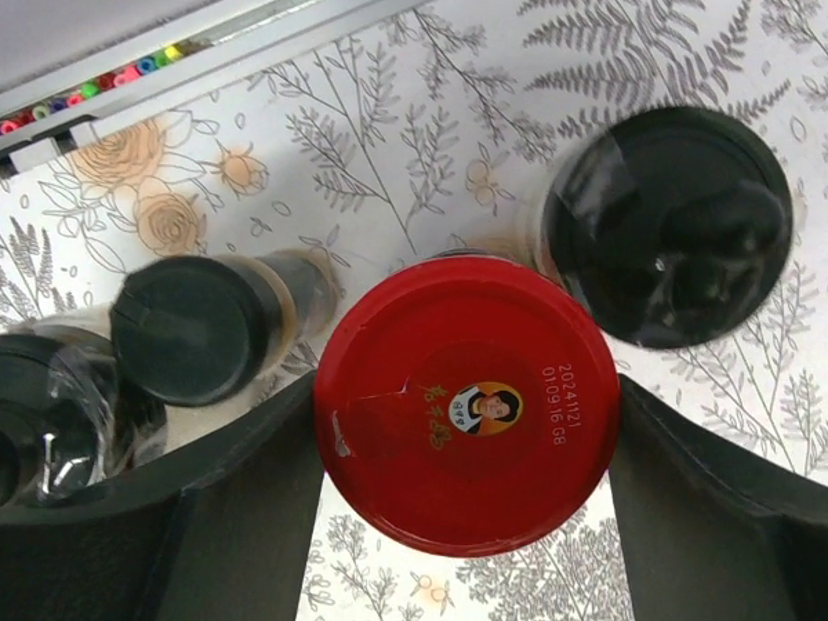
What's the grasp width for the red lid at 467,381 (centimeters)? I'd say 6.4 centimeters.
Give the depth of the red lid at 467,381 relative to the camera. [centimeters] 12.3 centimeters.
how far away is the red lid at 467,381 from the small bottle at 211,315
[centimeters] The distance is about 7.3 centimeters.
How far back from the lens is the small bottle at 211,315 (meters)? It's 0.151 meters away.
